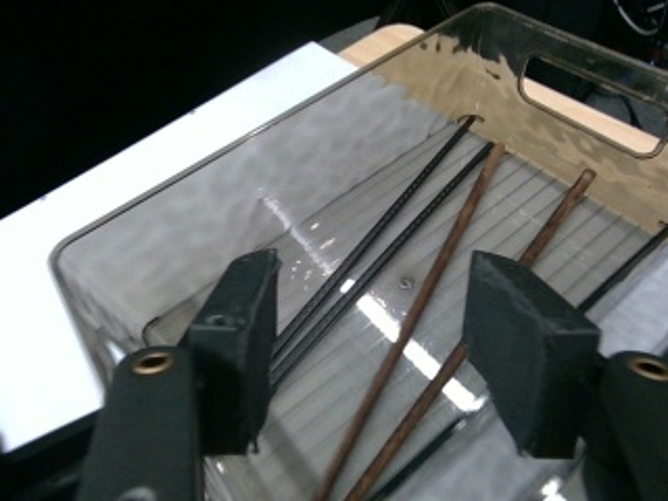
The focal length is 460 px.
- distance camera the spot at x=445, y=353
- Estimated at 21.7 cm.
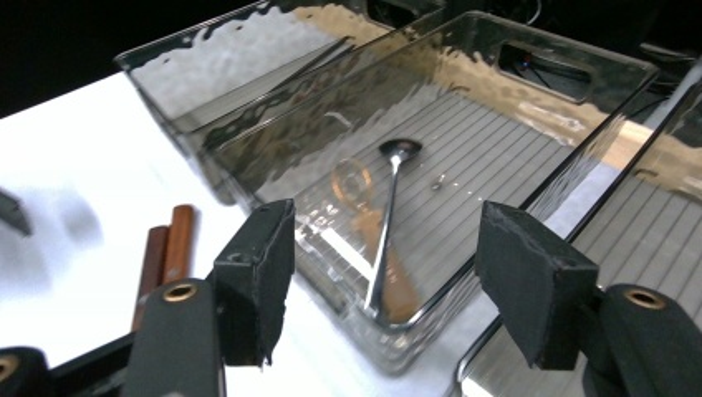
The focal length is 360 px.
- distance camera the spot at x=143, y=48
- Estimated at 31.9 cm.
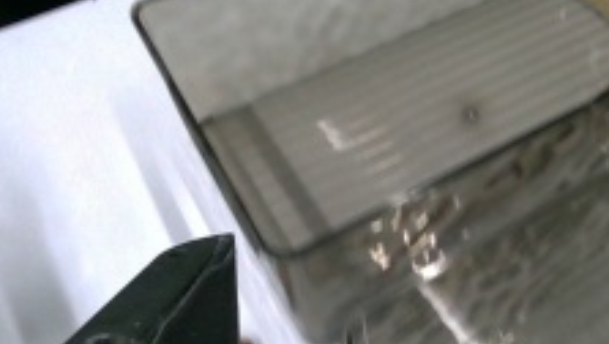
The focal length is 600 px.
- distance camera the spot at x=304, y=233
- Estimated at 27.5 cm.
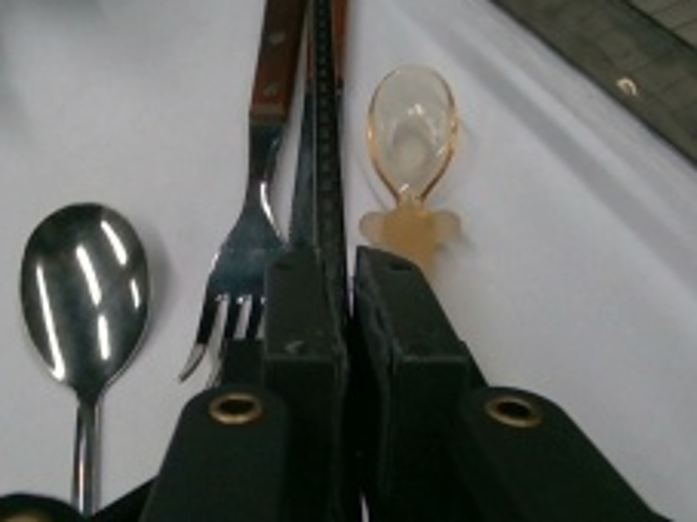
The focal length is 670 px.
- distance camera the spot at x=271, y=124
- Estimated at 21.5 cm.
